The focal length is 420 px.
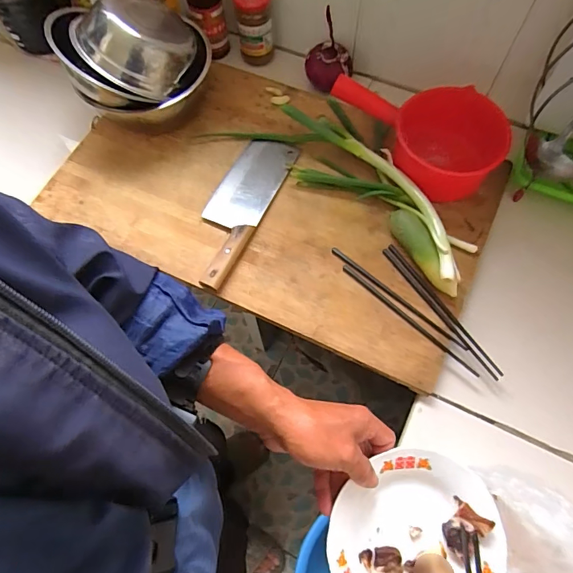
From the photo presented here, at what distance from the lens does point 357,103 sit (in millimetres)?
658

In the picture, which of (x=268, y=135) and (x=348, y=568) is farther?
(x=268, y=135)

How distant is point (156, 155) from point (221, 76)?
20.0cm

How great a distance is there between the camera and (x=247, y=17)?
74.7 centimetres

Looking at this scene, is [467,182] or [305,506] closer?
[467,182]

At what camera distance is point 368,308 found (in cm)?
61.6

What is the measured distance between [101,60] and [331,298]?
48.8 cm

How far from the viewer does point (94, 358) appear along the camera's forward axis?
192mm

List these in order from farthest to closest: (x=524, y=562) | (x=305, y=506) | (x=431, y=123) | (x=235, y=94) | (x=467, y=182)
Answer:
(x=305, y=506) → (x=235, y=94) → (x=431, y=123) → (x=467, y=182) → (x=524, y=562)

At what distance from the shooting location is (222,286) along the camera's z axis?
0.643 meters

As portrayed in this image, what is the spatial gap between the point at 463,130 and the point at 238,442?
40.45 inches

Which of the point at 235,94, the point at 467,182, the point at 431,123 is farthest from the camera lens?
the point at 235,94

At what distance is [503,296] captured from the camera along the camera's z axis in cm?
81.1

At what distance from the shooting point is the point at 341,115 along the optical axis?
2.486ft

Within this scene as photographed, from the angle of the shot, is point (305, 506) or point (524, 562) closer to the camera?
point (524, 562)

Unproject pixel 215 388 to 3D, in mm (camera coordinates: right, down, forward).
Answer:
(-64, 92, 382)

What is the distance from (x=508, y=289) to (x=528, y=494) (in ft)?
1.468

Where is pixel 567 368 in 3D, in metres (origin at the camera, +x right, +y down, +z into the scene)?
(0.510, 0.149, 0.769)

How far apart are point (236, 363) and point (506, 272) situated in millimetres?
621

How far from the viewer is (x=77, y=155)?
2.433 feet

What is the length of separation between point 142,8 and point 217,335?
567 millimetres

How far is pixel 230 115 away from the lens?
765 mm

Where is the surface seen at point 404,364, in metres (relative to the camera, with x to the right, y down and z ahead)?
(0.163, 0.109, 0.587)
